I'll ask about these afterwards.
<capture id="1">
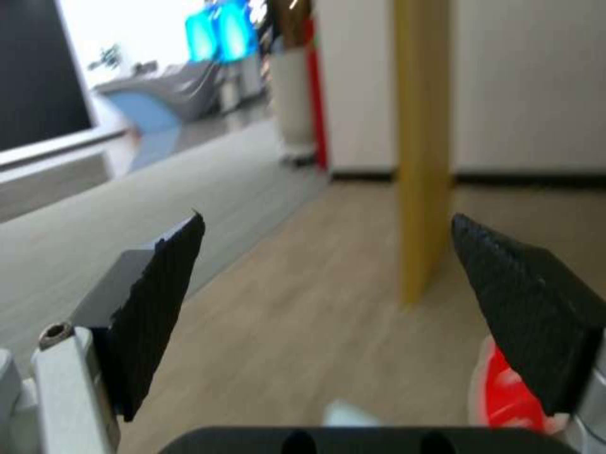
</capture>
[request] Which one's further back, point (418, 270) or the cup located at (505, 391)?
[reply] point (418, 270)
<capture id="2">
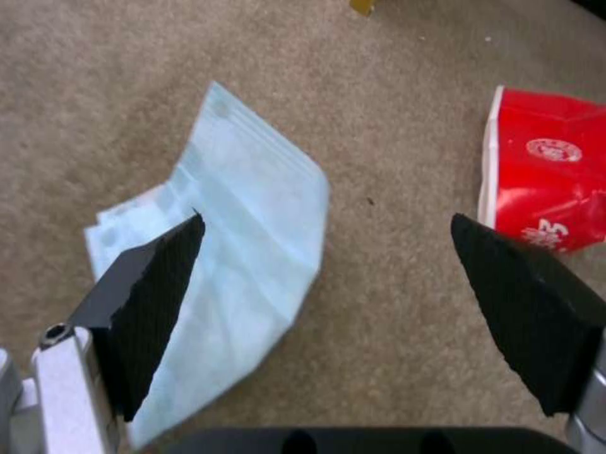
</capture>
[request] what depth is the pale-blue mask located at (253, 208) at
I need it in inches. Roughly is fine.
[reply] ~6 inches
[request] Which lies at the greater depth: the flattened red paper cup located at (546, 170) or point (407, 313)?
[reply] the flattened red paper cup located at (546, 170)
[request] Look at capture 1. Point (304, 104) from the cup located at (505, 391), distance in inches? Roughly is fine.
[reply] ~56 inches
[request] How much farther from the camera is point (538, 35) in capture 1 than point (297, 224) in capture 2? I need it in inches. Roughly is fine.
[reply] 28 inches
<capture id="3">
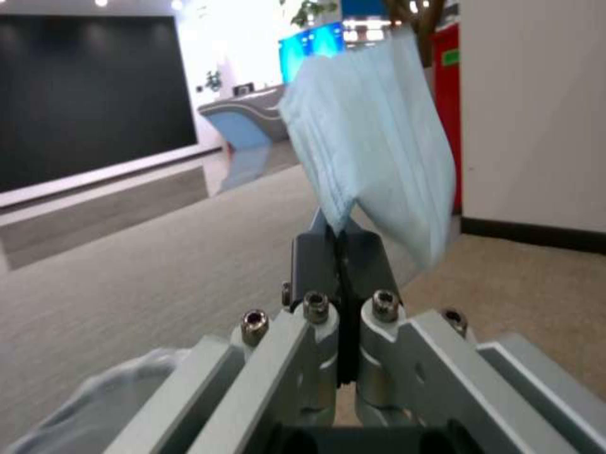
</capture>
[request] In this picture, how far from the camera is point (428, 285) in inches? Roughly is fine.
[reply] ~32 inches
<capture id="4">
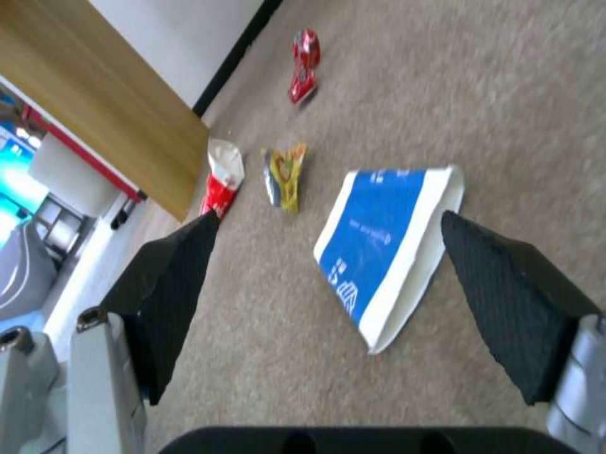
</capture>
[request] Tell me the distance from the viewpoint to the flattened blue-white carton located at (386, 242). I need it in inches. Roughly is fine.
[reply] ~10 inches
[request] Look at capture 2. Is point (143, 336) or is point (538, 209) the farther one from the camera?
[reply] point (538, 209)
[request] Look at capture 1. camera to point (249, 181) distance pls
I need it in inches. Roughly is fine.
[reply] ~61 inches
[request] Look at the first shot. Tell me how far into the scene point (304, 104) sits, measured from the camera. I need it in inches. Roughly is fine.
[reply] ~65 inches
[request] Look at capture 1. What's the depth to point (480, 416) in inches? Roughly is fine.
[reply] ~16 inches
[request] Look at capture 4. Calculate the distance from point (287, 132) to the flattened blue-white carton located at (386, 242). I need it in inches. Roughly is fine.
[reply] ~13 inches
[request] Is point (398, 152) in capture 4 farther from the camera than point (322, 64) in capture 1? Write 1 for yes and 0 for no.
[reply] 0
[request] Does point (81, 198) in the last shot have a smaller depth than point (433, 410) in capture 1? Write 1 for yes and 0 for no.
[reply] 0
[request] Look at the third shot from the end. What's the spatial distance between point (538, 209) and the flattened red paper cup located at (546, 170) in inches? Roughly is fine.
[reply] ~1 inch
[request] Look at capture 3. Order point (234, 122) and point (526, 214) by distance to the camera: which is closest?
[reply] point (526, 214)
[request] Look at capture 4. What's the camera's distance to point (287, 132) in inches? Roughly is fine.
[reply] ~21 inches
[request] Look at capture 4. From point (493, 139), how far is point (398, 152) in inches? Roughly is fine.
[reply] ~3 inches
